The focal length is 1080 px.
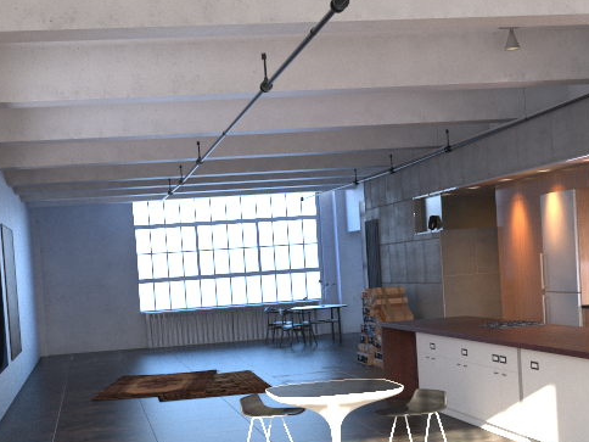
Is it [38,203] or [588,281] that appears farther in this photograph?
[38,203]

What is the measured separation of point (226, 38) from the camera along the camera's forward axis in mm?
10571

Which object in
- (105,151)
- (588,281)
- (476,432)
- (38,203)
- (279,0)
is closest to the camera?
(279,0)

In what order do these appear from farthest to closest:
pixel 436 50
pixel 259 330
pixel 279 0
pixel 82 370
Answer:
pixel 259 330 > pixel 82 370 > pixel 436 50 > pixel 279 0

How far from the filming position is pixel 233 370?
18600 millimetres

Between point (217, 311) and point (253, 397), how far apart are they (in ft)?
61.9

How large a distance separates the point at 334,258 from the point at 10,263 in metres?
11.1

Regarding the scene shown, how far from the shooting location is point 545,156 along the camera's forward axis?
41.7 feet

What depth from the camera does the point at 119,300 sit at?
2612 centimetres

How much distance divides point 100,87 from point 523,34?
4.32 metres

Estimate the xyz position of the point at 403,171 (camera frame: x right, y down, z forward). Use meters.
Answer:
(1.82, -0.82, 18.31)

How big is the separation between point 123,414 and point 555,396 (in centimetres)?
650

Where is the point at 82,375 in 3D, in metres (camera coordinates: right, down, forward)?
(-3.91, 2.84, 19.59)

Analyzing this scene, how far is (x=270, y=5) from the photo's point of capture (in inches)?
308

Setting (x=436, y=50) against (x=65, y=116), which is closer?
(x=436, y=50)

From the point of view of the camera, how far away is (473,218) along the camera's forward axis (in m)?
16.9

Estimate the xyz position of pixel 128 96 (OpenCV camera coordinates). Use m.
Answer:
(-1.60, -1.18, 10.49)

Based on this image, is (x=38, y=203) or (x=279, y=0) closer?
(x=279, y=0)

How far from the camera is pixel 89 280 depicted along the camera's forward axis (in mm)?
26006

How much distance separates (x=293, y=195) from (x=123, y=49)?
1679cm

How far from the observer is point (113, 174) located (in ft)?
62.2

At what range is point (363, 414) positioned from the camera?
12.2 m

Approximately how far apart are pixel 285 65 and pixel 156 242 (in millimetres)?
18358
